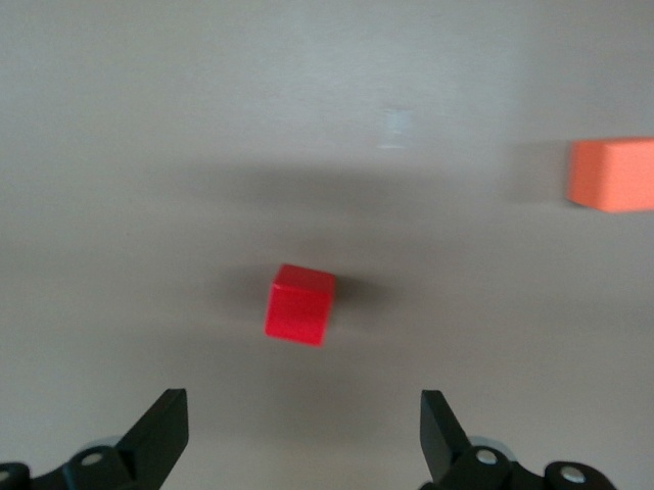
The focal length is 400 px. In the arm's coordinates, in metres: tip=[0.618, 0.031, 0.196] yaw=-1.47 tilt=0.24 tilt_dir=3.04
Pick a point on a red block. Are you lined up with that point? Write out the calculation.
Red block: at (300, 300)
Going straight down, the gripper lands at: (329, 247)
Error right in the picture ≈ -0.021 m
Error up in the picture ≈ -0.027 m
Picture right, in the arm's axes = (cos(yaw), sin(yaw)) = (cos(-1.47), sin(-1.47)) = (0.101, -0.995)
Picture up, in the arm's axes = (-sin(yaw), cos(yaw)) = (0.995, 0.101)
Move = error right × picture right + error up × picture up = -0.021 × (0.101, -0.995) + (-0.027) × (0.995, 0.101) = (-0.029, 0.018) m
Goal = tip + move = (0.618, 0.031) + (-0.029, 0.018) = (0.589, 0.049) m
Distance to move = √((-0.029)² + 0.018²) = 0.034 m
Lined up (within 0.02 m)? 0.034 ≥ 0.02, so no
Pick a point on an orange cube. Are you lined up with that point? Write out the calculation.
Orange cube: at (611, 170)
Going straight down, the gripper lands at: (329, 247)
Error right in the picture ≈ 0.207 m
Error up in the picture ≈ 0.071 m
Picture right, in the arm's axes = (cos(yaw), sin(yaw)) = (cos(-1.47), sin(-1.47)) = (0.101, -0.995)
Picture up, in the arm's axes = (-sin(yaw), cos(yaw)) = (0.995, 0.101)
Move = error right × picture right + error up × picture up = 0.207 × (0.101, -0.995) + 0.071 × (0.995, 0.101) = (0.092, -0.199) m
Goal = tip + move = (0.618, 0.031) + (0.092, -0.199) = (0.710, -0.168) m
Distance to move = √(0.092² + (-0.199)²) = 0.219 m
Lined up (within 0.02 m)? 0.219 ≥ 0.02, so no
